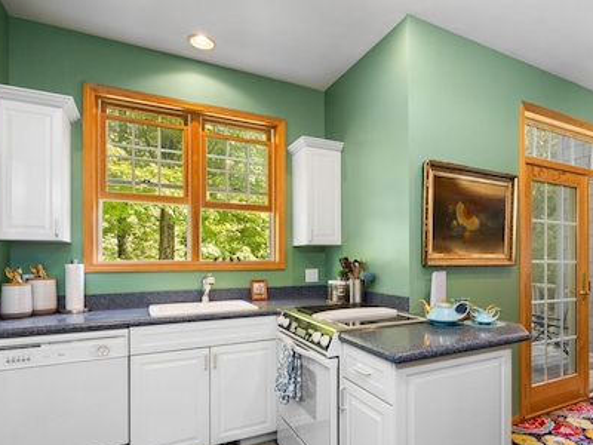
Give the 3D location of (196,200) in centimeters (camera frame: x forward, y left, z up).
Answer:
(320, 77, 15)

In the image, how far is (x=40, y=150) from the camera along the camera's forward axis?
8.37 feet

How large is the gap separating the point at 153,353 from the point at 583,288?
3473 millimetres

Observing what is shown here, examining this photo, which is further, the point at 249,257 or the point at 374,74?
the point at 249,257

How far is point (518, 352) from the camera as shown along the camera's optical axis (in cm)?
249

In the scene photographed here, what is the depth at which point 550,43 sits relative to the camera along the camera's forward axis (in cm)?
251

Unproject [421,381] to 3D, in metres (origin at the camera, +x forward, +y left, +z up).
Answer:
(1.35, -0.51, -0.64)

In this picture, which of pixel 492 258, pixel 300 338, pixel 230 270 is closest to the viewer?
pixel 300 338

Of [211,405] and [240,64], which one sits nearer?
[211,405]

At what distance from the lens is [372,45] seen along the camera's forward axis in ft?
9.12

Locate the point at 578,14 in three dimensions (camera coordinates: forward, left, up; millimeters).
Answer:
(2195, -1812, 1326)

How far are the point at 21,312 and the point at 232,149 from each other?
6.01 ft

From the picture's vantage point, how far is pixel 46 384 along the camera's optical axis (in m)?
2.16

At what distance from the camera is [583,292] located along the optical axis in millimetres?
2862

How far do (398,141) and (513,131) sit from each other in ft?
3.37

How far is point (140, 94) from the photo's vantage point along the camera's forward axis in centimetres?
308

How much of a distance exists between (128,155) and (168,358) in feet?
5.34

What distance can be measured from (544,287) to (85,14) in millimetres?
3885

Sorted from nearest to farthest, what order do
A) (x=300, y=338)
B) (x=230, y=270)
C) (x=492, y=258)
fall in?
1. (x=300, y=338)
2. (x=492, y=258)
3. (x=230, y=270)

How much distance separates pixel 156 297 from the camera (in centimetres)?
296

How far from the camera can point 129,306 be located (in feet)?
9.49

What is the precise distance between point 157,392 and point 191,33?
2.42 metres
